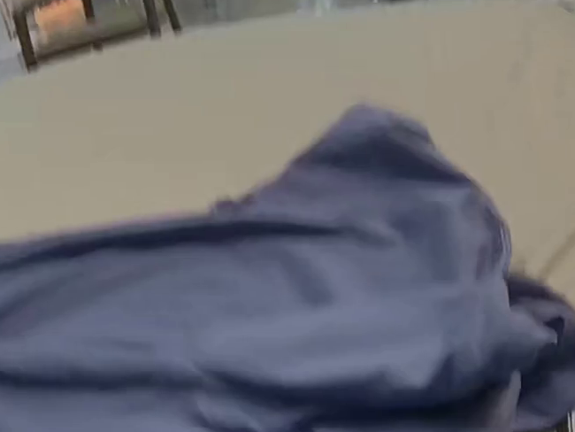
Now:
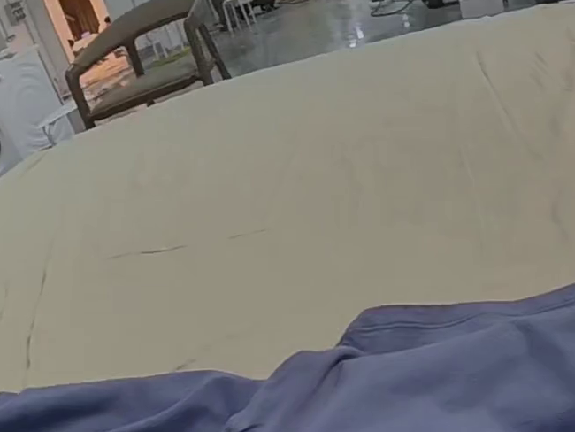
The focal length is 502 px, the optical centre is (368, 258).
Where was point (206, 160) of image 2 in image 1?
[125, 121]
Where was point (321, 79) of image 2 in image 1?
[261, 46]
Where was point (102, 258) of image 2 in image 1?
[1, 219]
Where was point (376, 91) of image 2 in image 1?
[312, 66]
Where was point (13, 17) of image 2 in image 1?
out of view
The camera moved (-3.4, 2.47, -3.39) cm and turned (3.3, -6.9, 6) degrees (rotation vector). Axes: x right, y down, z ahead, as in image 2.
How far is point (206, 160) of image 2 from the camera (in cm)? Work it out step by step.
Match in image 1: (125, 121)
Lens distortion: too large to triangulate
Depth by eye: about 69.0 cm
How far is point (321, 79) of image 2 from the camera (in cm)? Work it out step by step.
Match in image 1: (261, 46)
Lens distortion: too large to triangulate
Depth by eye: about 89.3 cm
